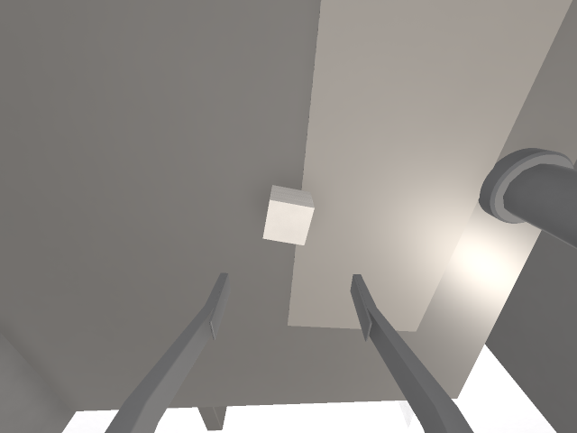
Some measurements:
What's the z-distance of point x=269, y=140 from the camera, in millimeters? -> About 266 millimeters.
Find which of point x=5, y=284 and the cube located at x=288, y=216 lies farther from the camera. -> The farther one is point x=5, y=284.
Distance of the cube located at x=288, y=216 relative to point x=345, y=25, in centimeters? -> ~19 centimeters
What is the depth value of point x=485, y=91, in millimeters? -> 242 millimeters, roughly.
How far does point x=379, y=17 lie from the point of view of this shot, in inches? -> The camera is 8 inches from point x=379, y=17.
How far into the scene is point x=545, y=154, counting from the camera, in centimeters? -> That's 25 centimeters.
